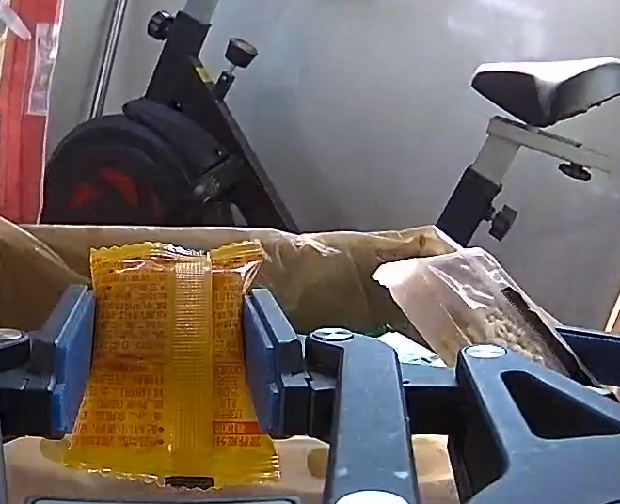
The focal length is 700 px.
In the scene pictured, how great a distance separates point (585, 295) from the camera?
123.4 centimetres

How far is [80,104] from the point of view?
1.506 meters

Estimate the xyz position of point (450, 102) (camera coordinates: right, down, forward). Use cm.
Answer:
(26.6, -26.8, 127.4)

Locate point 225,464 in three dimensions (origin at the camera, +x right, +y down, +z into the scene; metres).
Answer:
(-0.015, 0.042, 0.133)

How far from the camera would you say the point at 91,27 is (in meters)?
1.466

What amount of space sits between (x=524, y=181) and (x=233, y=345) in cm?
117.6

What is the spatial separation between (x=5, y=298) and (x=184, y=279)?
0.845 ft

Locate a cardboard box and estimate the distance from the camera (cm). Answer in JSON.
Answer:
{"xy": [27, 264], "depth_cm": 35.8}

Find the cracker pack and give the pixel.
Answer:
(469, 302)

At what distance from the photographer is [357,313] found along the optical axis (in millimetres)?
452

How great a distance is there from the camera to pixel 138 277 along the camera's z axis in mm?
137

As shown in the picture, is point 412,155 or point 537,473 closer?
point 537,473

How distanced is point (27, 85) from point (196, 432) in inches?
37.78

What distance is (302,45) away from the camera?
1.380 meters

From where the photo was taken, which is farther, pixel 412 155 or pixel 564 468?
pixel 412 155

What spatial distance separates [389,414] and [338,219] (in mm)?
1361

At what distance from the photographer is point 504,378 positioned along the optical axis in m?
0.100

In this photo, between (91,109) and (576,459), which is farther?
(91,109)

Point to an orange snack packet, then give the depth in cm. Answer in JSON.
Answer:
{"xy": [173, 377], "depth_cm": 13.6}

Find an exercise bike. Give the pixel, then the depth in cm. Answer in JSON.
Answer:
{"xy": [186, 70], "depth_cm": 118.3}

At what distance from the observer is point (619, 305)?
702 mm
